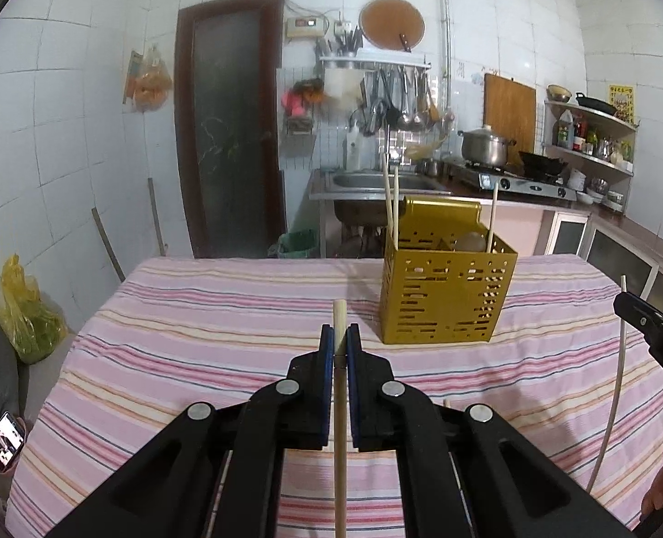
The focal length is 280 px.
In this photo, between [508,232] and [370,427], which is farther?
[508,232]

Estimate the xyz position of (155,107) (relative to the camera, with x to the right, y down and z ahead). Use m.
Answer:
(-1.078, -0.971, 1.267)

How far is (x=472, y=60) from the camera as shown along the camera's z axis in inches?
46.68

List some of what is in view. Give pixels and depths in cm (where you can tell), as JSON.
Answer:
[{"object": "yellow perforated utensil holder", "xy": [444, 293], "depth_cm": 30.3}, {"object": "yellow bag", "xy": [27, 315]}, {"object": "dark door", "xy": [229, 128], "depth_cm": 140.0}, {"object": "phone", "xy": [3, 442]}, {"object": "wooden chopstick", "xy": [339, 430]}, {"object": "sink", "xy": [371, 183]}]

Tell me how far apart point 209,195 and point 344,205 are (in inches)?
37.07

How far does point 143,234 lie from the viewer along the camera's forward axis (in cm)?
145.5

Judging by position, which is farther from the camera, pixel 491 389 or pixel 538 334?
pixel 538 334

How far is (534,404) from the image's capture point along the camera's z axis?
228 mm

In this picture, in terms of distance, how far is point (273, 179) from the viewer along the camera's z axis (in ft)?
5.092

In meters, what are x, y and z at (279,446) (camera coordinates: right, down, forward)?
(-0.013, 0.044, 0.060)

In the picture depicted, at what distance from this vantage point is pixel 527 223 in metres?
1.155

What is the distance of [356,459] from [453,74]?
1.784 meters

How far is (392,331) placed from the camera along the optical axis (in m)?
0.333

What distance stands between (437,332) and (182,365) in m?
0.315

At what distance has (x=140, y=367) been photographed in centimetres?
27.5

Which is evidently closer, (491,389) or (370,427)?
(370,427)

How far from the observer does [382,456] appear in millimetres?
208

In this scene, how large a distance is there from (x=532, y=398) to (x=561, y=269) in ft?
1.280
